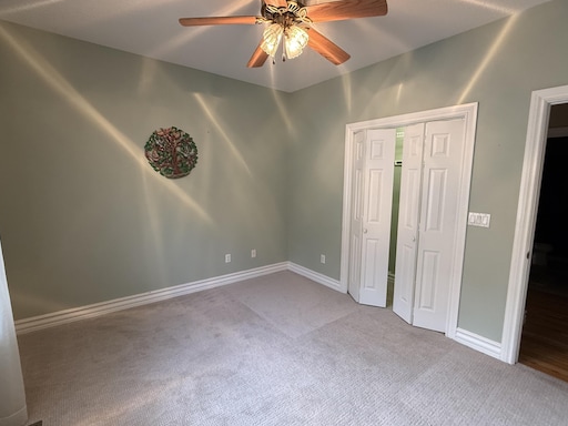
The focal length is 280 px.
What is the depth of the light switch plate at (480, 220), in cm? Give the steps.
Endpoints: (467, 218), (490, 221)
Real span ~ 19.6 cm
Span in pixels = sqrt((490 - 467)**2 + (221 - 218)**2) = 23 px
Depth = focal length * real span / span in pixels = 280 * 19.6 / 23 = 238.6 cm
